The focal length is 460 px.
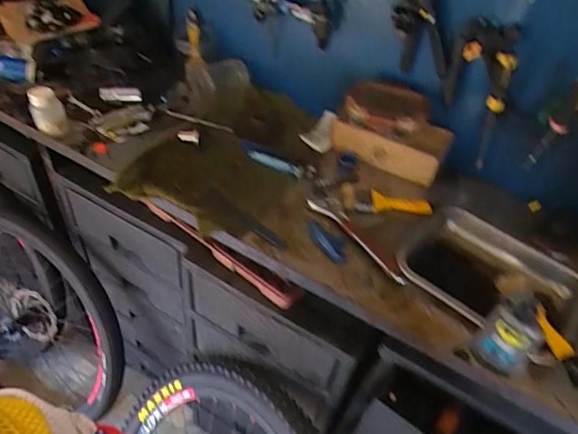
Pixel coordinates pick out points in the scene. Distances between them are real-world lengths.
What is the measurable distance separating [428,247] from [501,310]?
0.848 feet

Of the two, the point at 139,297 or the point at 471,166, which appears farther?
the point at 139,297

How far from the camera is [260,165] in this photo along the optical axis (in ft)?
2.909

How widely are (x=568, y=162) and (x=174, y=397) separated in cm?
93.0

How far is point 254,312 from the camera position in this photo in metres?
0.807

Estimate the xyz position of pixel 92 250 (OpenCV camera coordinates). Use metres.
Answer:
(-0.480, 0.083, 1.121)

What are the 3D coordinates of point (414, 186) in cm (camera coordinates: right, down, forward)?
(23.6, -5.7, 86.6)

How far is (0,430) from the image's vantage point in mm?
234

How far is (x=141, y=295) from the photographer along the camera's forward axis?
3.692 feet

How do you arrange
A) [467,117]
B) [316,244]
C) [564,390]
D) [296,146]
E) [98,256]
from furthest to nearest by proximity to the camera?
[98,256] → [296,146] → [467,117] → [316,244] → [564,390]

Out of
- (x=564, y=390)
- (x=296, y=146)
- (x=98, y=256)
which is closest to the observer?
(x=564, y=390)

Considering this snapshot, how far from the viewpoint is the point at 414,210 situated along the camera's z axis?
2.722ft

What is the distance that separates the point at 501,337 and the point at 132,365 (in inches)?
46.16

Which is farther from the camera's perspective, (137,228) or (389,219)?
(137,228)

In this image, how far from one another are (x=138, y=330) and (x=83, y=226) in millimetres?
369

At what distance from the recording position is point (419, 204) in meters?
0.829

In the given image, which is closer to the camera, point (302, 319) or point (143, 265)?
point (302, 319)

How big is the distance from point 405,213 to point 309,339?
0.281 metres

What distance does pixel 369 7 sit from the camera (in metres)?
0.778

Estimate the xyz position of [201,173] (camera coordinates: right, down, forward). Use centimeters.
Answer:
(-16.0, -7.9, 83.9)

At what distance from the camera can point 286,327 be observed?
787mm

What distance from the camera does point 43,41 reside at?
41.23 inches

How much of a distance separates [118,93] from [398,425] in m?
0.815
